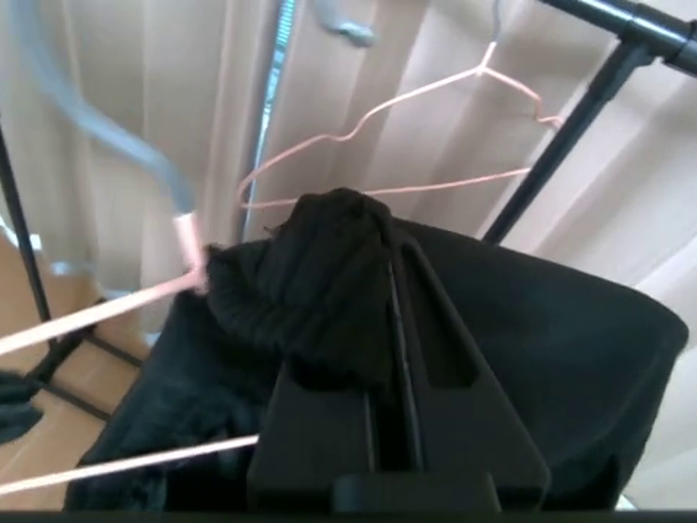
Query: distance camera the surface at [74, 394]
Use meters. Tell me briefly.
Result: Roughly 1.175 meters from the viewpoint.
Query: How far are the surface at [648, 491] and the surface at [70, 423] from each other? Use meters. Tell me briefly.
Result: That's roughly 1.359 meters.
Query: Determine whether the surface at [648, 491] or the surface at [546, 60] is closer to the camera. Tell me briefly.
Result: Going with the surface at [546, 60].
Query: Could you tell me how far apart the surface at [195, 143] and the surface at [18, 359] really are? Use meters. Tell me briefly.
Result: The distance is about 0.821 meters.
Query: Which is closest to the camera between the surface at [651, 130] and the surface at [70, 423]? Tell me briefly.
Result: Pretty sure it's the surface at [651, 130].
